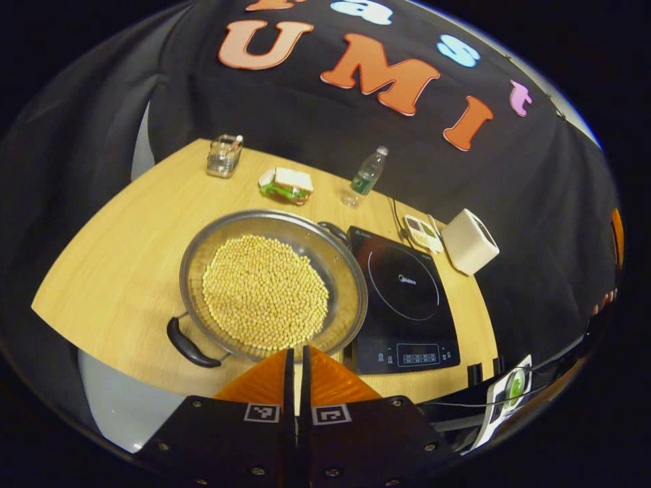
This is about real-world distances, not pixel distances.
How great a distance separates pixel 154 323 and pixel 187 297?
0.076 metres

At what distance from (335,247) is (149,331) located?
306 mm

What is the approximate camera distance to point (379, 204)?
0.726m

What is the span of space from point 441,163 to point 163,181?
879 millimetres

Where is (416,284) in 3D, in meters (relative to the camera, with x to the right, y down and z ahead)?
(0.180, 0.088, 0.394)

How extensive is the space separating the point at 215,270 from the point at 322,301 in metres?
0.168

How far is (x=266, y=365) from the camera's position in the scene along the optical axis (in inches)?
4.07

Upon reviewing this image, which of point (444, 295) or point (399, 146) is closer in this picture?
point (444, 295)

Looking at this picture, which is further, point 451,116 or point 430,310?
point 451,116

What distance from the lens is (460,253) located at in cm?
56.9

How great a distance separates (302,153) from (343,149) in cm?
15.7

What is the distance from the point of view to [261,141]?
723mm

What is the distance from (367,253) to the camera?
405mm

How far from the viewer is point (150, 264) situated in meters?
0.241

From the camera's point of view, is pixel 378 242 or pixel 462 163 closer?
pixel 378 242

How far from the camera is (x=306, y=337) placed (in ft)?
0.877

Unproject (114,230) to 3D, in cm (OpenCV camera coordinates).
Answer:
(-35.6, -3.0, 23.8)

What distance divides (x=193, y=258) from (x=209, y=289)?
53 millimetres

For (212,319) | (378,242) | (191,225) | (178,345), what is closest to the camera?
(178,345)

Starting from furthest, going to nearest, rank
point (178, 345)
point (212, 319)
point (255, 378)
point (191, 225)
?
point (191, 225), point (212, 319), point (178, 345), point (255, 378)

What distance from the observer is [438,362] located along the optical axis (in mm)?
278

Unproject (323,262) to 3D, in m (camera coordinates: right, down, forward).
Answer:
(-0.002, 0.035, 0.362)

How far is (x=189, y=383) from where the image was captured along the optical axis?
0.521ft
